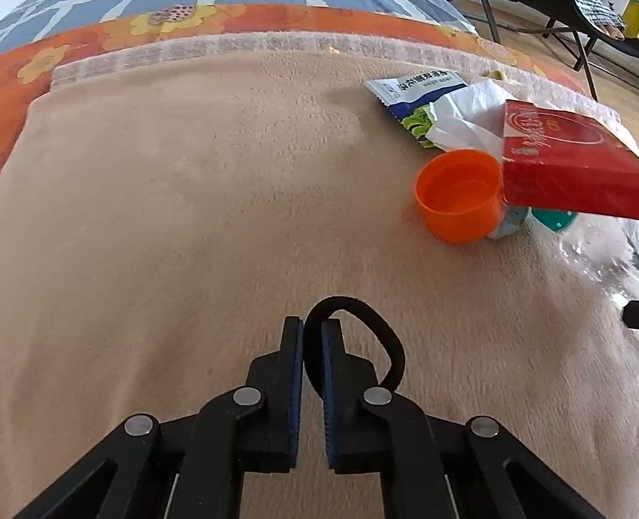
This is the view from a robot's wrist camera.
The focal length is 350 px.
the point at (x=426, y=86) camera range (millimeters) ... 219
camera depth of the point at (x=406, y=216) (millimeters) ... 179
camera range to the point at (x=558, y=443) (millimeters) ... 132
